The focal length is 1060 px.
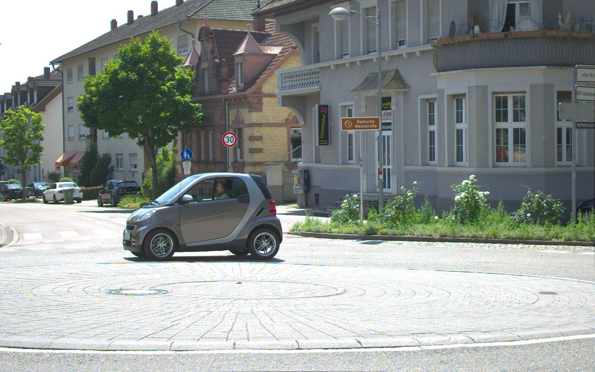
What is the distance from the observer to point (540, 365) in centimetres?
793

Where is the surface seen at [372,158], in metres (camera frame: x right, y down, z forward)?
(2.79, -0.85, 38.69)

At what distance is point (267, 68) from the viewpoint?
53.1m

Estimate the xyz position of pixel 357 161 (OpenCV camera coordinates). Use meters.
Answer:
(2.39, -0.81, 40.74)

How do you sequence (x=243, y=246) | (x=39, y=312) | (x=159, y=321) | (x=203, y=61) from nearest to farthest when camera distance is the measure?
(x=159, y=321) < (x=39, y=312) < (x=243, y=246) < (x=203, y=61)

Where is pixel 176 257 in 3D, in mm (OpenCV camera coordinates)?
(-2044, 1283, 18227)

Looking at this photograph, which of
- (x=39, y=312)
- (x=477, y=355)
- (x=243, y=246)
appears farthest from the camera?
(x=243, y=246)

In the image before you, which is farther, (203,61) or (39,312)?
(203,61)

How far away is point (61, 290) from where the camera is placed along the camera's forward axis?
12888 mm

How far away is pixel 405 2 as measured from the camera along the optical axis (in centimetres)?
3711

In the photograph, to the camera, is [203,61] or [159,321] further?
[203,61]

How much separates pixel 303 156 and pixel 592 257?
3337 centimetres

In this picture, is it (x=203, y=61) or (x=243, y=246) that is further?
(x=203, y=61)

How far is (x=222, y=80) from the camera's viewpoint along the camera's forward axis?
55818mm

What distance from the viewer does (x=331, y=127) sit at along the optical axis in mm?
41050

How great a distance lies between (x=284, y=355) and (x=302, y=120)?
44.9 meters

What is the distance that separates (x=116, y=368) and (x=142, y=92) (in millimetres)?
48352

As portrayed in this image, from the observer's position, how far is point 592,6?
32.4 metres

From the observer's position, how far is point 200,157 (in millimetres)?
51634

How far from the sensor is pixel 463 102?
33.0 m

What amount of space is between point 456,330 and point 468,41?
23.6 meters

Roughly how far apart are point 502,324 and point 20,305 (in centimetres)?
498

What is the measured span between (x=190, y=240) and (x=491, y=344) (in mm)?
10427
